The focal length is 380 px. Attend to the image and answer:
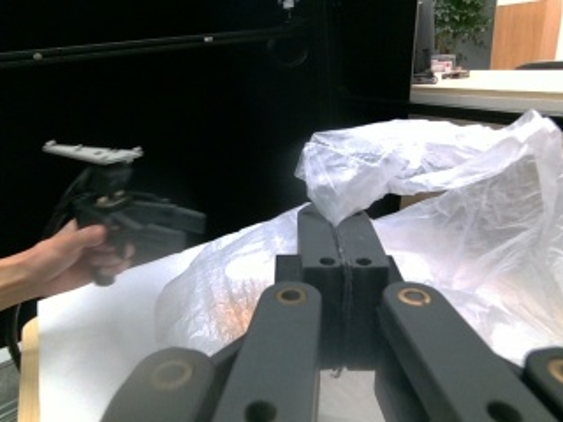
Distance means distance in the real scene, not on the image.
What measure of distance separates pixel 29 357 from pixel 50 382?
0.069 m

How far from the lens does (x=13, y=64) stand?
3.669 feet

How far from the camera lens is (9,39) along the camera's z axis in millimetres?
1106

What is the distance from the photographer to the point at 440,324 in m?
0.061

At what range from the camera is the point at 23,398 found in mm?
430

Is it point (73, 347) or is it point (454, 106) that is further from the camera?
point (454, 106)

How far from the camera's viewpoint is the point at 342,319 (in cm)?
8.4

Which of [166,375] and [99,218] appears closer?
[166,375]

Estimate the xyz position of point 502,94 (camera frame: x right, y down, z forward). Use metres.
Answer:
(0.674, -0.357, 1.135)

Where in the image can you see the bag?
(486,229)

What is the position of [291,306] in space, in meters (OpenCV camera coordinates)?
(0.002, 0.017, 0.067)

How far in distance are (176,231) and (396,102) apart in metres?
1.088

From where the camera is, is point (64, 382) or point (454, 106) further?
point (454, 106)

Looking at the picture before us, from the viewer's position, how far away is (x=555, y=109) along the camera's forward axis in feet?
3.263

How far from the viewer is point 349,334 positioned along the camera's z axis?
0.273 feet

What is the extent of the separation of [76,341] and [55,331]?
1.98 inches

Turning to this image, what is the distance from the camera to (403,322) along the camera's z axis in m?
0.063

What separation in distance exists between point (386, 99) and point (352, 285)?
142.2cm
